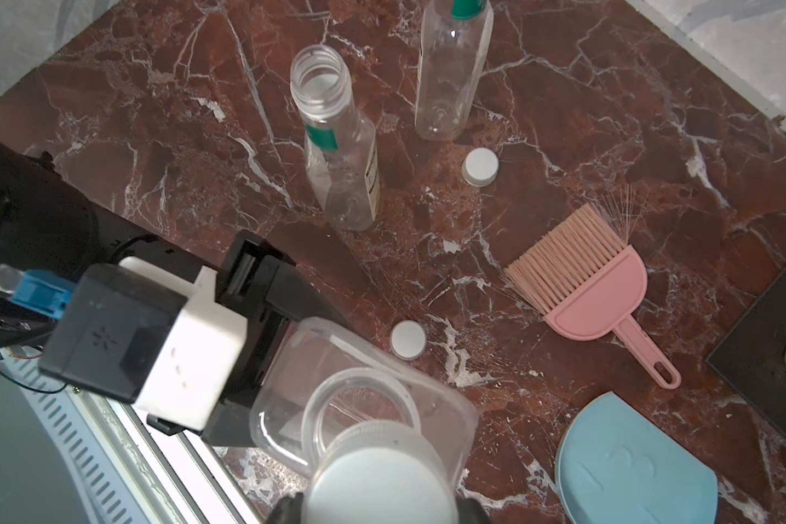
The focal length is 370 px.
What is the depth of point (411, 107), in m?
0.457
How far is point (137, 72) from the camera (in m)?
0.488
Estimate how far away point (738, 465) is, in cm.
37.2
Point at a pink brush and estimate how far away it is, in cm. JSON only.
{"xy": [579, 275], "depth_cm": 40.5}
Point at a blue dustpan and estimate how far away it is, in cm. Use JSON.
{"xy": [637, 491], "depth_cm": 37.1}
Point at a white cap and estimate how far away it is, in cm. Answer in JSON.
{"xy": [480, 163], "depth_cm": 42.8}
